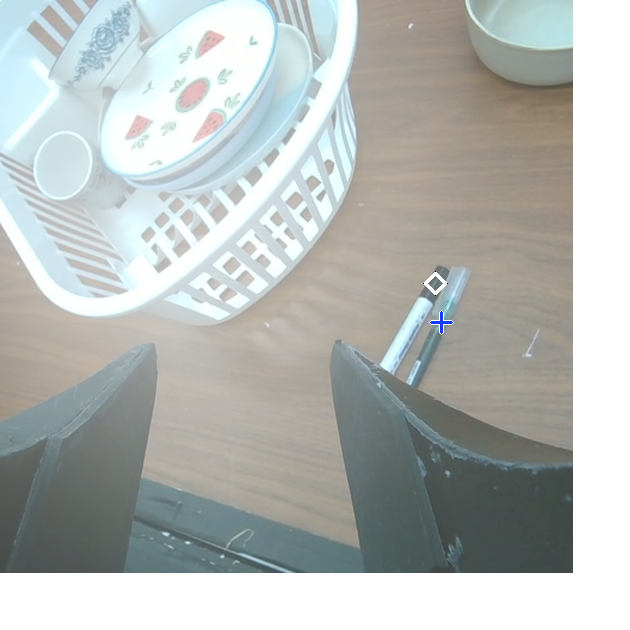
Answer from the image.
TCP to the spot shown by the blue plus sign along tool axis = 5.4 inches
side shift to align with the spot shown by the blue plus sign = Right: 6.1 inches
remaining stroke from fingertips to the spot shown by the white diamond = 6.6 inches
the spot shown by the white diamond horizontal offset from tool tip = Right: 6.1 inches
